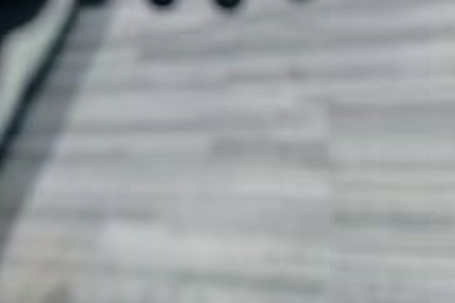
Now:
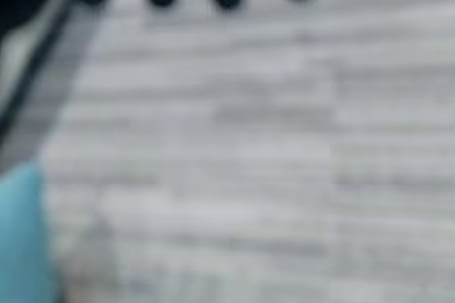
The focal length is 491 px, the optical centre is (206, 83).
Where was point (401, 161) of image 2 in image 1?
[394, 197]
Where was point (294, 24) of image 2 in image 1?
[288, 58]
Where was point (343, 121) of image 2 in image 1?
[336, 156]
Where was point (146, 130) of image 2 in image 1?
[140, 163]
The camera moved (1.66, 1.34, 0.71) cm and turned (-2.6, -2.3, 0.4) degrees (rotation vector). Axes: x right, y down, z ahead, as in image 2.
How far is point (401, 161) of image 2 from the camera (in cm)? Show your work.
Match in image 1: (394, 197)
Lens distortion: small
Corrected for the turn = (394, 197) rotated by (2.6, 2.3, -0.4) degrees = (416, 174)
Disparity in x = 416 - 401 = 15 px
Pixels from centre = 416 - 206 = 210 px
Depth = (focal length * move right - pixels from centre * move ahead) / disparity = (491 * 1.66 - 210 * 0.71) / 15 = (815.06 - 149.1) / 15 = 665.96 / 15 = 44.4 cm
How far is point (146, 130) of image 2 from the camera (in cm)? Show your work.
Match in image 1: (140, 163)
Lens distortion: small
Corrected for the turn = (140, 163) rotated by (2.6, 2.3, -0.4) degrees = (161, 140)
Disparity in x = 161 - 146 = 15 px
Pixels from centre = 161 - 206 = -45 px
Depth = (focal length * move right - pixels from centre * move ahead) / disparity = (491 * 1.66 - (-45) * 0.71) / 15 = (815.06 - (-31.95)) / 15 = 847.01 / 15 = 56.5 cm
